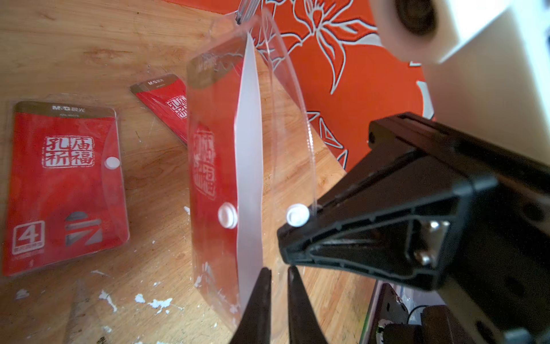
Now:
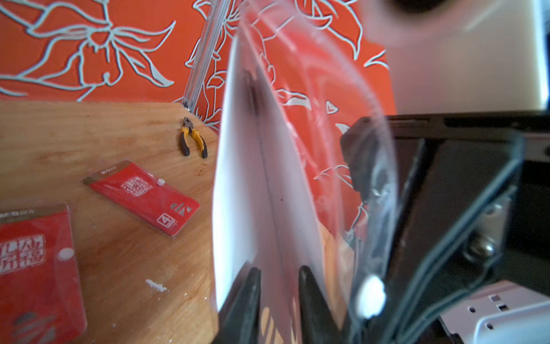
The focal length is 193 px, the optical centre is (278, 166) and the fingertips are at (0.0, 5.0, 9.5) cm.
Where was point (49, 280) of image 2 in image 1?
[97, 185]
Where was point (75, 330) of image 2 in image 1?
[119, 238]
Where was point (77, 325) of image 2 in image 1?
[120, 234]
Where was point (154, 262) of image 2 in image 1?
[192, 190]
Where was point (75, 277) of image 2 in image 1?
[120, 188]
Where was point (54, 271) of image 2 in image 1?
[102, 177]
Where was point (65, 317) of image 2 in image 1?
[110, 223]
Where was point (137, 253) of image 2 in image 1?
[177, 178]
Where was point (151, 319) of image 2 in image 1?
[186, 245]
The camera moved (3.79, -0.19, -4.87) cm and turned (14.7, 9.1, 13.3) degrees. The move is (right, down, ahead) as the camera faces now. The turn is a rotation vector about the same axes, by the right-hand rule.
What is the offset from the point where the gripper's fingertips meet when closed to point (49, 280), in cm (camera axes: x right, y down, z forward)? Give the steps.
Same point in image 1: (97, 185)
Lens distortion: small, but non-square pixels can throw off triangulation
Depth by eye ≈ 20.0 cm
Right of the camera ≈ -23.7 cm
Down from the camera ≈ 11.1 cm
Offset = (right, down, depth) - fingertips = (-23.7, 11.1, 20.0) - (0.0, 5.0, 9.5) = (-23.7, 6.1, 10.5) cm
Between the fingers? no
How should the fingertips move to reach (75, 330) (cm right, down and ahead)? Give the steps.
Same point in image 1: (119, 238)
Lens distortion: small, but non-square pixels can throw off triangulation
Depth by eye ≈ 18.6 cm
Right of the camera ≈ -19.6 cm
Down from the camera ≈ 14.8 cm
Offset = (right, down, depth) - fingertips = (-19.6, 14.8, 18.6) - (0.0, 5.0, 9.5) = (-19.6, 9.8, 9.1) cm
Between the fingers? no
